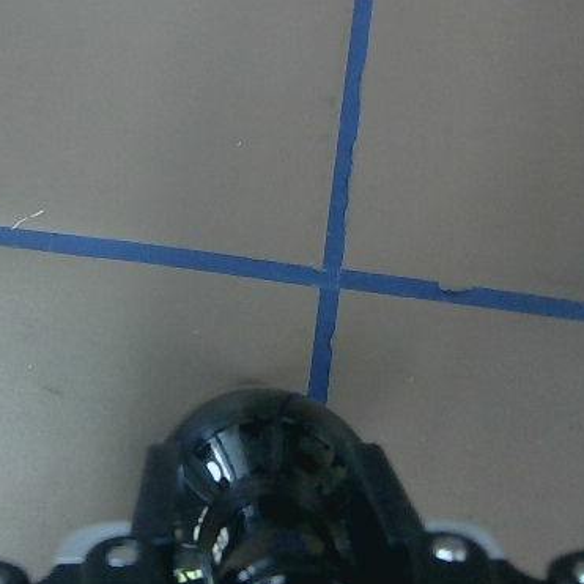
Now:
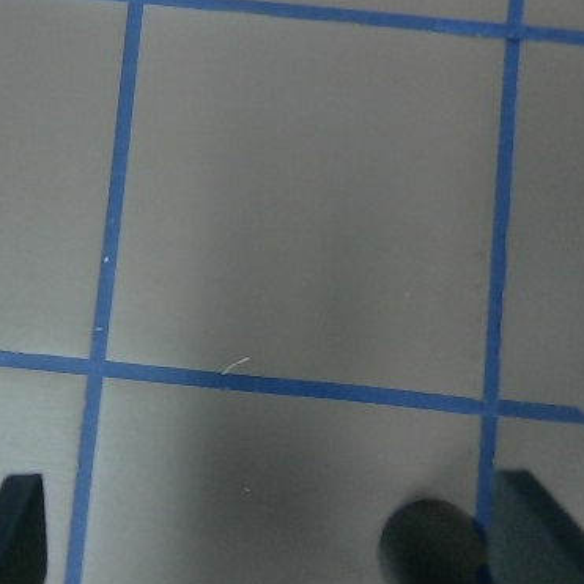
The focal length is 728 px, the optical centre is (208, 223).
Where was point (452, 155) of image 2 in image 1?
out of view
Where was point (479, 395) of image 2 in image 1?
[318, 265]
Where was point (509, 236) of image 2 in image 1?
[363, 80]
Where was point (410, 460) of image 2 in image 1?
[231, 337]
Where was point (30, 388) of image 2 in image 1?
out of view
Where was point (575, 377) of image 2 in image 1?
[434, 245]
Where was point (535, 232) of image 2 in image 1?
[395, 75]
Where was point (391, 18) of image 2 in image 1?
out of view
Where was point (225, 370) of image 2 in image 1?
[15, 225]
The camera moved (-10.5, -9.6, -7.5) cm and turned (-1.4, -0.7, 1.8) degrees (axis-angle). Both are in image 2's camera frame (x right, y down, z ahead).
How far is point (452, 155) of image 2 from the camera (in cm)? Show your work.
Match in image 1: out of view, so can't triangulate
Estimated depth ~ 46.2 cm
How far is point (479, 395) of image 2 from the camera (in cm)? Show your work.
Match in image 1: (318, 265)
Lens distortion: small
Corrected for the turn = (318, 265) rotated by (1.4, 0.7, -1.8) degrees = (328, 244)
Shift in x = 328 - 479 = -151 px
Pixels from centre = 328 - 208 = 120 px
Depth = (focal length * move right - pixels from centre * move ahead) / shift = (728 * (-10.5) - 120 * (-7.5)) / (-151) = (-7644 - (-900)) / (-151) = -6744 / (-151) = 44.7 cm
